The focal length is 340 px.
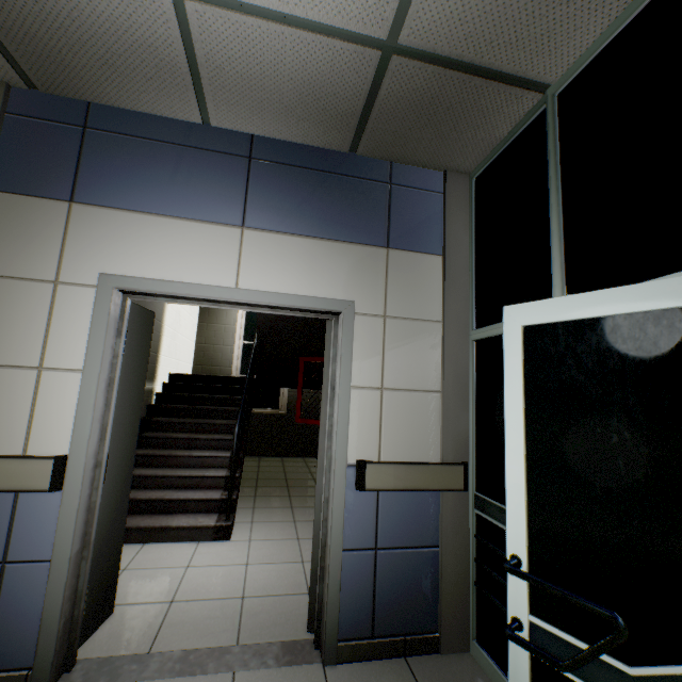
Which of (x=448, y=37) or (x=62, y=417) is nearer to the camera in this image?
(x=448, y=37)

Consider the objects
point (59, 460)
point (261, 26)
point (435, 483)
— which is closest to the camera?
point (261, 26)

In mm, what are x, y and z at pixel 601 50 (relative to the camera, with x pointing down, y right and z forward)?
(-1377, 1236, 1617)

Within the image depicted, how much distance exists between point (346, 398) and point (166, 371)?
15.9 feet

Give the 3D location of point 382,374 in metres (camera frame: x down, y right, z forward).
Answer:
(0.23, 0.28, 2.31)

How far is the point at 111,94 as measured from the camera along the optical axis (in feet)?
6.84

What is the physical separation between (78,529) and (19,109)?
248 cm

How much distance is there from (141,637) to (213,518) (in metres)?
1.51

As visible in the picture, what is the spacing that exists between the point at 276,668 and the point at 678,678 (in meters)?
1.88

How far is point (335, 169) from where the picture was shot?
2.44 m

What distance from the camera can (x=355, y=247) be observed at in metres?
2.39

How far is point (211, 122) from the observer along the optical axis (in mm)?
2260

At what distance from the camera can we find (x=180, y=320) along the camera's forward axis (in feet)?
21.5

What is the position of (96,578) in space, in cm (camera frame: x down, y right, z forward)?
(146, -150, 210)

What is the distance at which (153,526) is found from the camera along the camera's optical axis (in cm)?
336

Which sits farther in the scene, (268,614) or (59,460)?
(268,614)

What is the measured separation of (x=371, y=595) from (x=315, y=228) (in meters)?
2.38

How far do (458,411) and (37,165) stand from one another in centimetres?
306

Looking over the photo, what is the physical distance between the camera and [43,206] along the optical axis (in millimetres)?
2018

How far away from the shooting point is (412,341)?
239 centimetres

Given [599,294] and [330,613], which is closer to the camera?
[599,294]

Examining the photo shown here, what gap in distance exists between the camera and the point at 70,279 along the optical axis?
1995mm

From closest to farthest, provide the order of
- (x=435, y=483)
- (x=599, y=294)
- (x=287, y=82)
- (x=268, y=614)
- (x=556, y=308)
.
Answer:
(x=599, y=294)
(x=556, y=308)
(x=287, y=82)
(x=435, y=483)
(x=268, y=614)
